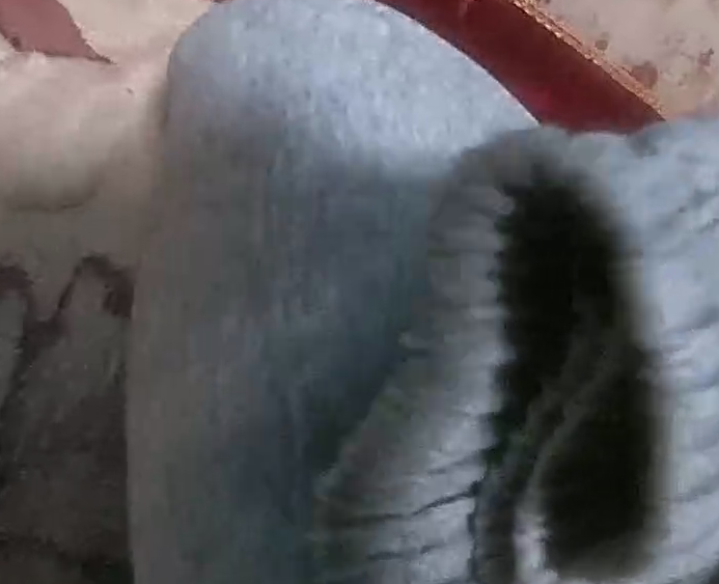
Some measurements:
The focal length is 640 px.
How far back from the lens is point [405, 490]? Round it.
7 cm
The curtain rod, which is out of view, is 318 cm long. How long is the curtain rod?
318 cm
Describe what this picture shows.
A close-up of pale blue-grey fabric with a gathered edge around a dark opening, with a red strip behind it at the top.
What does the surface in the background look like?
It is a pale surface with a dark reddish pattern, partly in shadow.
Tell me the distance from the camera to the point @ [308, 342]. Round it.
8 cm
